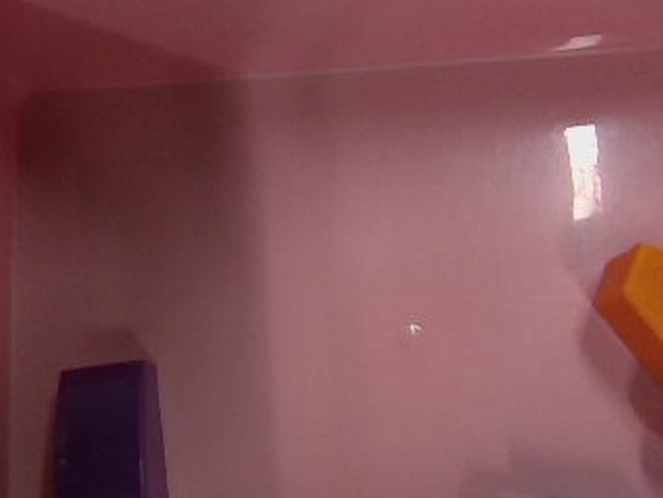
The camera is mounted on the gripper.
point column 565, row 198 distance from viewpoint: 35.2 cm
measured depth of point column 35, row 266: 34.5 cm
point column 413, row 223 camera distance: 34.9 cm
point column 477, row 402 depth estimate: 33.5 cm
